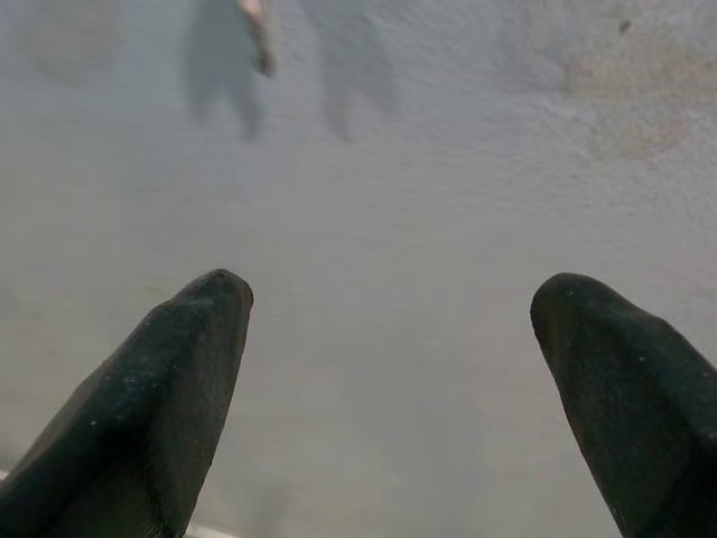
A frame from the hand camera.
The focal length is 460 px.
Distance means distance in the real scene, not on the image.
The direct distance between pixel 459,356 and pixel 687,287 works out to 13.4cm.
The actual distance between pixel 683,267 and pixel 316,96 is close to 19.7cm.
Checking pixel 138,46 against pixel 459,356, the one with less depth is pixel 138,46.
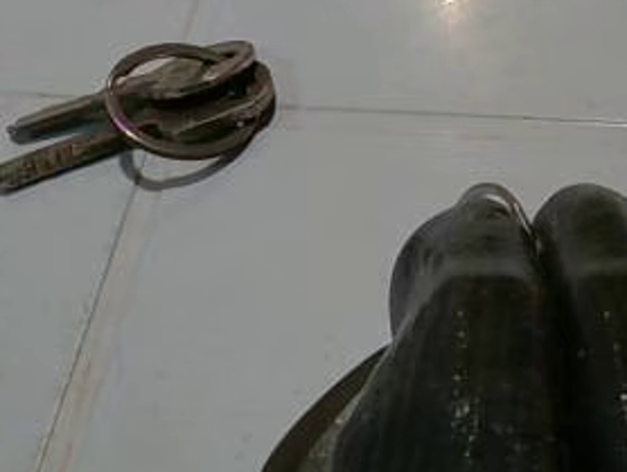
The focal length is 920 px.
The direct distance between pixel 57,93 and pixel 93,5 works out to 2.9cm.
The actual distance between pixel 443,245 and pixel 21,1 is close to 15.3cm.
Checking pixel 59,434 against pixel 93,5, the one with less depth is pixel 59,434.
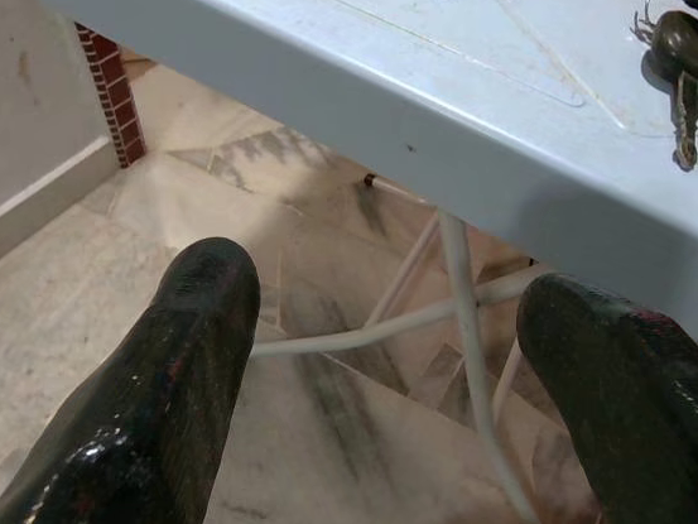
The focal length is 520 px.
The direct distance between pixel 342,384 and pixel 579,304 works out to 83.7cm.
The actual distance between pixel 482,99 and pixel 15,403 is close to 90.6cm.
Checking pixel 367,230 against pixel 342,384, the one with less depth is pixel 342,384.
